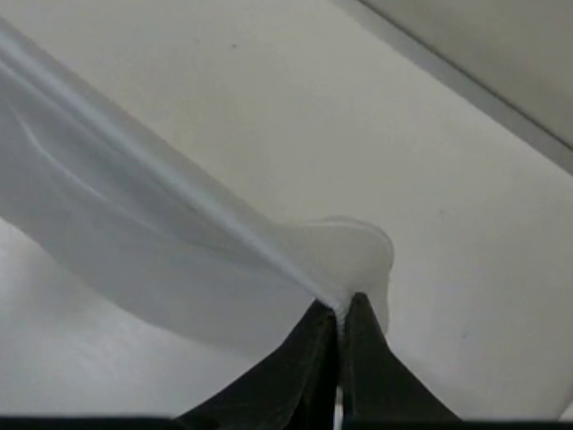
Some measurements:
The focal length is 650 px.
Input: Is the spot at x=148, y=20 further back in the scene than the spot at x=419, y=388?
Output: yes
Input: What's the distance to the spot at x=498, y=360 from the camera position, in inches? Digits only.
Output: 20.2
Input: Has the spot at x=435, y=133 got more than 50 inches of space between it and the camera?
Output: no
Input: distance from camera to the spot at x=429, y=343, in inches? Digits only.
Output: 20.1
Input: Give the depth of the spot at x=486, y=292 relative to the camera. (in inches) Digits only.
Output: 20.8
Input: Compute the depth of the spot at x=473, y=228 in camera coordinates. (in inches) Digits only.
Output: 21.3
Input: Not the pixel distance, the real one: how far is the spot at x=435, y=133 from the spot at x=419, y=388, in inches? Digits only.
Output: 19.4
